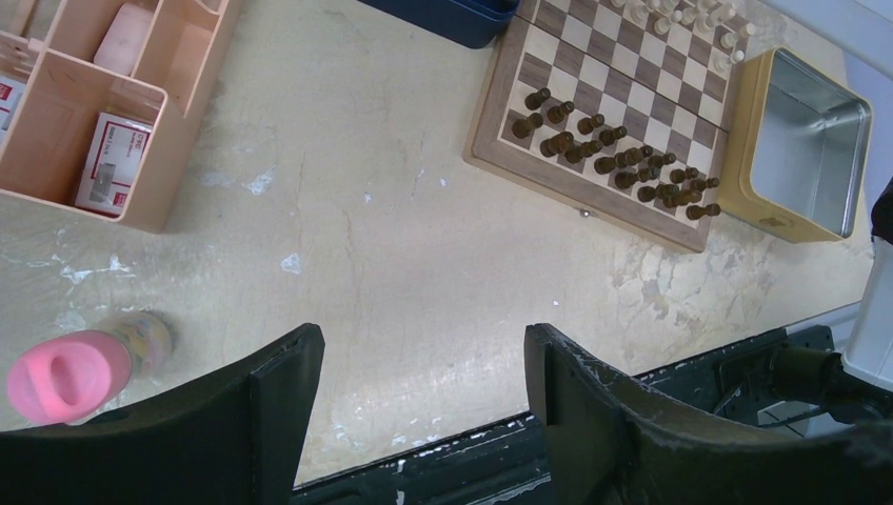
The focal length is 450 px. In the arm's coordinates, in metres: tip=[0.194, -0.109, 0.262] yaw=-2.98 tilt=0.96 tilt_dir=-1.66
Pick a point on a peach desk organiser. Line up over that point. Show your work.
Peach desk organiser: at (159, 95)
Where the gripper would land: (343, 309)
Gap right in the image: about -0.123 m
Gap up in the image: about 0.132 m
Image right, in the arm's axes = (cos(yaw), sin(yaw)) = (cos(-2.98), sin(-2.98)) = (-0.987, -0.161)
Image up, in the arm's axes = (-sin(yaw), cos(yaw)) = (0.161, -0.987)
Move = gap right * image right + gap up * image up = -0.123 * (-0.987, -0.161) + 0.132 * (0.161, -0.987) = (0.143, -0.110) m
Goal = tip + move = (0.194, -0.109) + (0.143, -0.110) = (0.337, -0.219) m
Length of the move = sqrt(0.143^2 + (-0.110)^2) = 0.180 m
Lined up already (within 0.02 m)? 0.180 >= 0.02, so no
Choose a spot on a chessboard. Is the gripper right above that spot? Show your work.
Chessboard: at (637, 76)
Where the gripper would land: (343, 309)
Gap right in the image: about 0.289 m
Gap up in the image: about 0.242 m
Image right, in the arm's axes = (cos(yaw), sin(yaw)) = (cos(-2.98), sin(-2.98)) = (-0.987, -0.161)
Image up, in the arm's axes = (-sin(yaw), cos(yaw)) = (0.161, -0.987)
Move = gap right * image right + gap up * image up = 0.289 * (-0.987, -0.161) + 0.242 * (0.161, -0.987) = (-0.246, -0.285) m
Goal = tip + move = (0.194, -0.109) + (-0.246, -0.285) = (-0.052, -0.394) m
Length of the move = sqrt((-0.246)^2 + (-0.285)^2) = 0.376 m
Lined up (within 0.02 m)? 0.376 >= 0.02, so no
